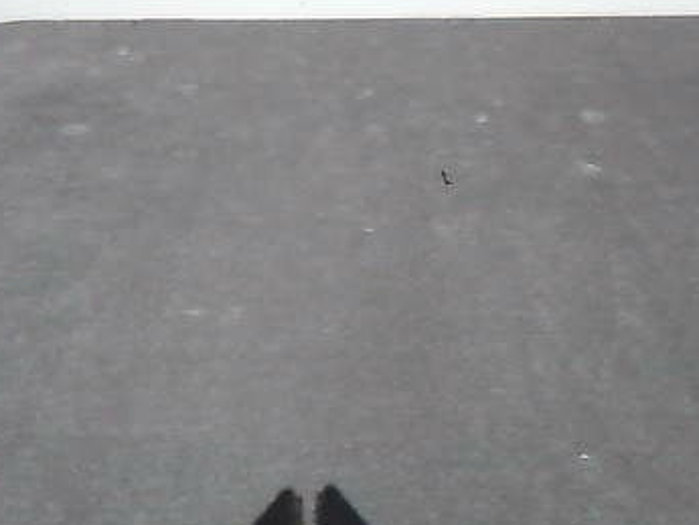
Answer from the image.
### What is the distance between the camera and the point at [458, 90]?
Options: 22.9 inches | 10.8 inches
22.9 inches

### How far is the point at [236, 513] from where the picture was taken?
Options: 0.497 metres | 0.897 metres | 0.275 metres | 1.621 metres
0.275 metres

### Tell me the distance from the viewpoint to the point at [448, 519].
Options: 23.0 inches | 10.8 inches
10.8 inches

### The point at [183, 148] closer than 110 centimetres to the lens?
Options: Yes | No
Yes

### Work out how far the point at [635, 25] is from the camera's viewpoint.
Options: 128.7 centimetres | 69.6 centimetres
69.6 centimetres

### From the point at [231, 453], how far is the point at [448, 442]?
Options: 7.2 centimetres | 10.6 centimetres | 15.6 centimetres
7.2 centimetres

